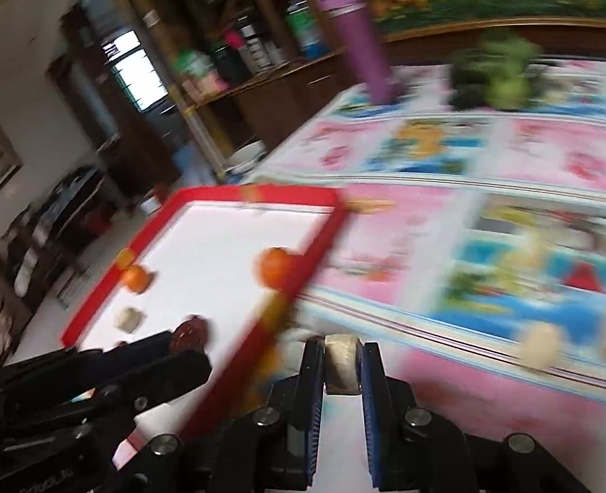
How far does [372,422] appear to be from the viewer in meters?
0.075

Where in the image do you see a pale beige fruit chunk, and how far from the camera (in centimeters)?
[342, 365], 11.8 centimeters

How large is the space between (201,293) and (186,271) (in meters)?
0.050

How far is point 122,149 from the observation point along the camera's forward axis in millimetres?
3433

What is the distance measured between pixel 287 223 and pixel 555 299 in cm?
23.9

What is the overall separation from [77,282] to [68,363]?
3.517 meters

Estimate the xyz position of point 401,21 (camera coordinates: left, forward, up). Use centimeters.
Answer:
(-35.2, 106.0, 88.5)

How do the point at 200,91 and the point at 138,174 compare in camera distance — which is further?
the point at 138,174

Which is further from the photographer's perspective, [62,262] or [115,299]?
[62,262]

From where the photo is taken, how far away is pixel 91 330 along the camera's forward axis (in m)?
0.340

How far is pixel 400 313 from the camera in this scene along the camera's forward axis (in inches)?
7.83

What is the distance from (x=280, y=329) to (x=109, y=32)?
18.899 ft

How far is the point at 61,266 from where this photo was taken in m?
3.098

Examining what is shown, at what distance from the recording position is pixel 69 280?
3002 mm

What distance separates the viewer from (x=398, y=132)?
38.0 centimetres

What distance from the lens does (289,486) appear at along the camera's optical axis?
0.062m

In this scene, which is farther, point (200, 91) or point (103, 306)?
point (200, 91)

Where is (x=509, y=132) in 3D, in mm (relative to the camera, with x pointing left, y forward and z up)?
(-210, 287, 122)
